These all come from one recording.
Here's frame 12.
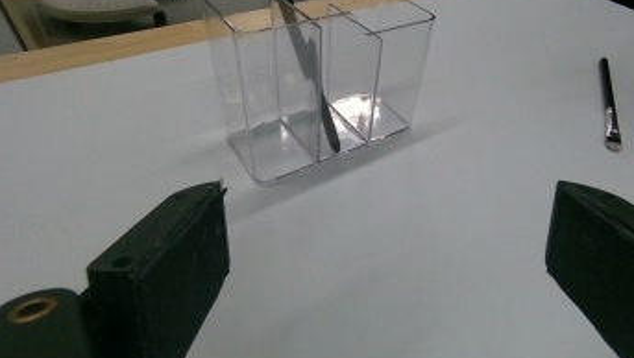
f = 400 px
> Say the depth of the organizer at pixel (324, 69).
22.3 cm.
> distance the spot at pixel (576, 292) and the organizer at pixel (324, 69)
17.2 cm.
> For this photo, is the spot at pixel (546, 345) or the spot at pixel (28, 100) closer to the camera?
The spot at pixel (546, 345).
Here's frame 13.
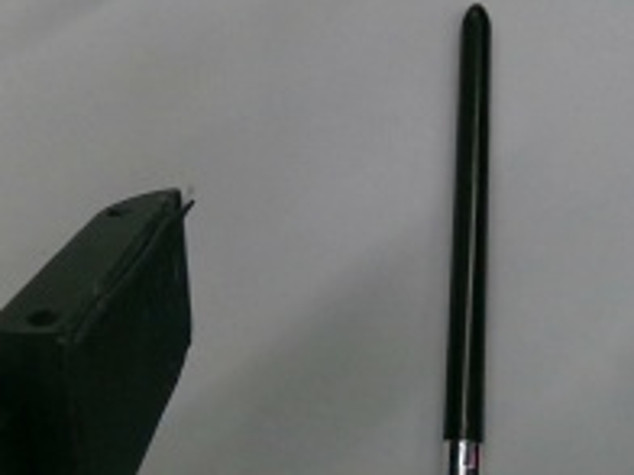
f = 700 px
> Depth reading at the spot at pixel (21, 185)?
16.5 cm.
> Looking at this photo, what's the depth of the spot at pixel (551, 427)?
13.5 cm.
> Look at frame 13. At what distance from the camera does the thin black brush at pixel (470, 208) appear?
15.1 cm.
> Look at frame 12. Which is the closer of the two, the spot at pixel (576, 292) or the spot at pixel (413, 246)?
The spot at pixel (576, 292).
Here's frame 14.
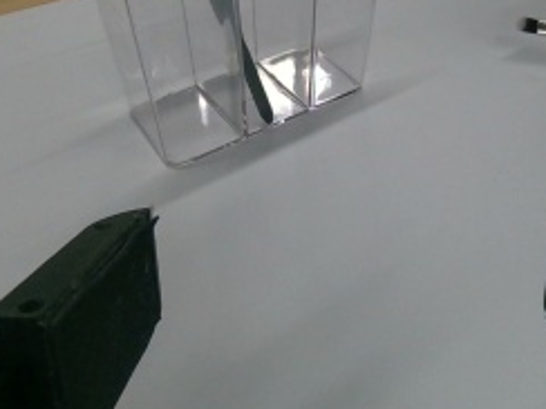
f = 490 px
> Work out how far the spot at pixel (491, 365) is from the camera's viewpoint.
17.7 cm.
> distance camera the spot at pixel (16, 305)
6.8 cm.
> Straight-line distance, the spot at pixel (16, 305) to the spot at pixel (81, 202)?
17.8 cm.
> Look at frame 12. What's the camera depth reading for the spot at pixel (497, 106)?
32.7 cm.
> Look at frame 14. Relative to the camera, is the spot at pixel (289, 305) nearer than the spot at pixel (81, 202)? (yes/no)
Yes.
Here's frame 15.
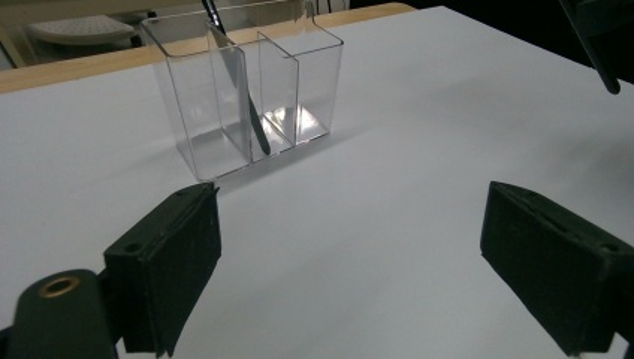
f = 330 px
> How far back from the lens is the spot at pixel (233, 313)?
18.3 cm.
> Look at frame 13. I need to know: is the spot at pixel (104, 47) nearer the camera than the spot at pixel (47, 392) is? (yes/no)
No.
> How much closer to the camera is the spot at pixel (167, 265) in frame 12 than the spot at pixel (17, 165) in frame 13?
9.5 cm.
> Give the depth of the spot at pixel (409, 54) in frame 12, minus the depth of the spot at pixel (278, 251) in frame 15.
3.7 cm.
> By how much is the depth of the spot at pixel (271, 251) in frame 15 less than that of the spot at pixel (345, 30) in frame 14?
3.7 cm.
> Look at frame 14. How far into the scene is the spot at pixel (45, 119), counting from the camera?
27.7 cm.
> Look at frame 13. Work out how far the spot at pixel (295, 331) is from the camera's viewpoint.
14.7 cm.
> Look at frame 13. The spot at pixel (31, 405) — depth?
7.1 cm.
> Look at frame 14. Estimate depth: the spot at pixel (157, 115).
22.2 cm.
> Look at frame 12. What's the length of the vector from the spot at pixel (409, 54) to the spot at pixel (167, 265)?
21.8 cm.
